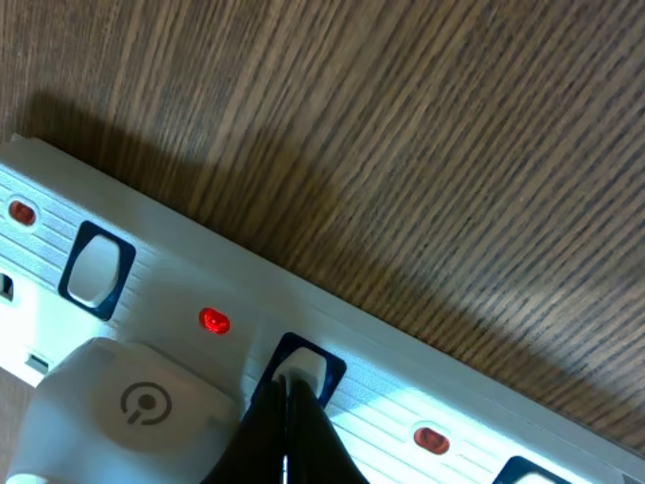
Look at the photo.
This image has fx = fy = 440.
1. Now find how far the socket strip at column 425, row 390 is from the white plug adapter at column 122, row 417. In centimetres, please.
Roughly 6.2cm.
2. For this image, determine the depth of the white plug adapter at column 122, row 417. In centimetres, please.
Roughly 7.7cm.
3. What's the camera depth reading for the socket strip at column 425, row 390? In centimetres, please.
Roughly 9.6cm.
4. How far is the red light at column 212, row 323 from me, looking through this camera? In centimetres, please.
Roughly 9.9cm.
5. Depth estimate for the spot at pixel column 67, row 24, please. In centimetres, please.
Roughly 9.8cm.
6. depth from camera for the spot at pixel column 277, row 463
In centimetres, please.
Roughly 6.4cm.
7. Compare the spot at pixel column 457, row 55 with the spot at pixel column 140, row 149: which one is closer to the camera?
The spot at pixel column 457, row 55.
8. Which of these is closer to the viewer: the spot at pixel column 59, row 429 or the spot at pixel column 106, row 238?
The spot at pixel column 59, row 429.
